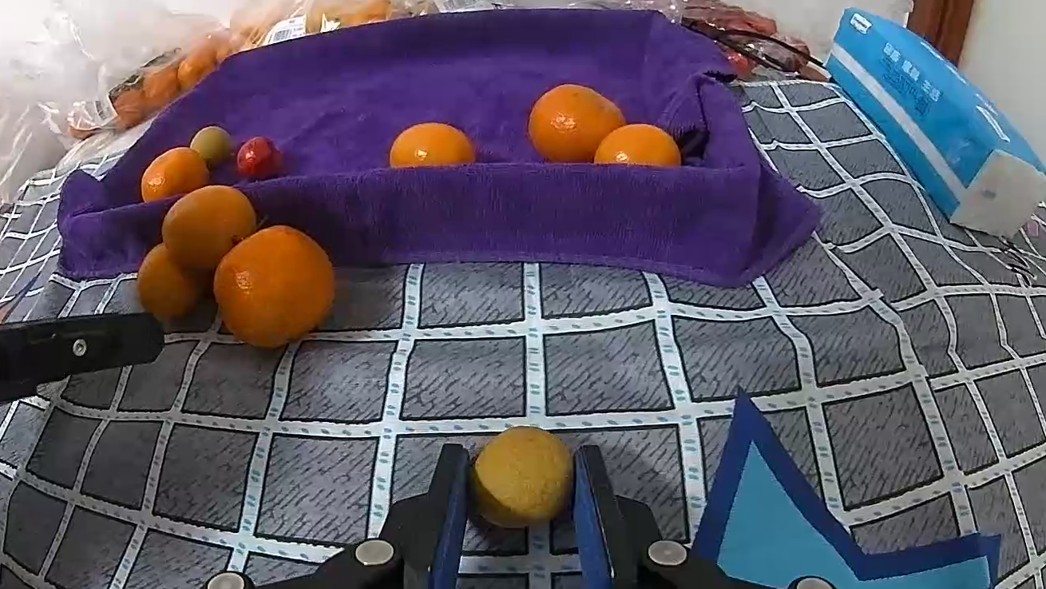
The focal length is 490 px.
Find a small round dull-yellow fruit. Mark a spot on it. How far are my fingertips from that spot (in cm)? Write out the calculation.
Where the fingertips would meet: pixel (526, 471), depth ~ 12.9 cm
Small round dull-yellow fruit: pixel (521, 475), depth ~ 10.5 cm
Ahead = object depth - fingertip depth = 10.5 - 12.9 = -2.4 cm
Right of the fingertips ~ -0.1 cm
Down from the fingertips ~ -0.6 cm
Distance = sqrt(ahead**2 + right**2 + down**2) = sqrt((-2.4)**2 + (-0.1)**2 + (-0.6)**2) = 2.5 cm
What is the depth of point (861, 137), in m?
0.215
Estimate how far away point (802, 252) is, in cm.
17.0
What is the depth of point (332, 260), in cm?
17.9
